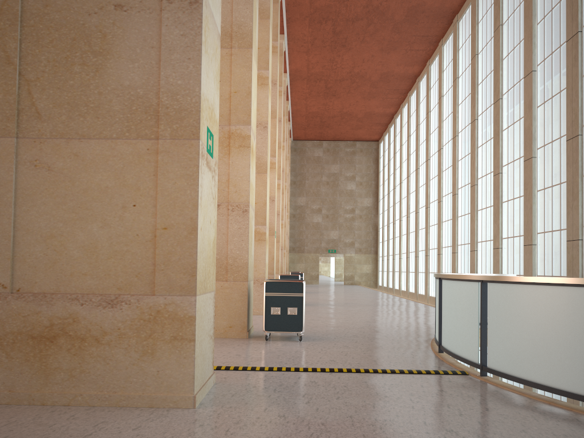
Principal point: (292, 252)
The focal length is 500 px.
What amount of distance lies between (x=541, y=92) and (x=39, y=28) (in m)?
18.8

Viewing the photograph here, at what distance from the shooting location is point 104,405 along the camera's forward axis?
6.56 metres

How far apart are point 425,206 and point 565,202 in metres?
20.2

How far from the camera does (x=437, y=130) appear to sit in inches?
1374

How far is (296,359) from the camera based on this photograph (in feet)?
33.6

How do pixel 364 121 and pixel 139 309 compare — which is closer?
pixel 139 309

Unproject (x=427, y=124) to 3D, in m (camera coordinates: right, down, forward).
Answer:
(9.99, -9.41, 37.24)

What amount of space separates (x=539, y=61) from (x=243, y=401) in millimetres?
19347

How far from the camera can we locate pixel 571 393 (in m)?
6.85

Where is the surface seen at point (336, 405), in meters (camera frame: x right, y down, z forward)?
(0.60, 2.07, 6.81)

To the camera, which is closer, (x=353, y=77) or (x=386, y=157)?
(x=353, y=77)

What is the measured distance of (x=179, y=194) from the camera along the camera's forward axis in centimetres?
667

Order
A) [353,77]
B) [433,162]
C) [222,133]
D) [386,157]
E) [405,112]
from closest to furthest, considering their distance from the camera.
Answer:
[222,133], [433,162], [353,77], [405,112], [386,157]

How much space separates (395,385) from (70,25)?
7057 millimetres

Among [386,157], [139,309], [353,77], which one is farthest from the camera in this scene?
[386,157]

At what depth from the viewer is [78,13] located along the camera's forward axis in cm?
680

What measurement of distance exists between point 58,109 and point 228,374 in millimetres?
4891

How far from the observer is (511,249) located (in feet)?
73.5

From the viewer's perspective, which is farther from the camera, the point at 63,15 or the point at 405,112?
the point at 405,112

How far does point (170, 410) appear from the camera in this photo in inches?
253

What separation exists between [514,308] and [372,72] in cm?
3512

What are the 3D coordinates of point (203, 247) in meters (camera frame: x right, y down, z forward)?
(-1.23, -0.06, 7.06)

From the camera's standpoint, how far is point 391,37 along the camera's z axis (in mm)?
33683
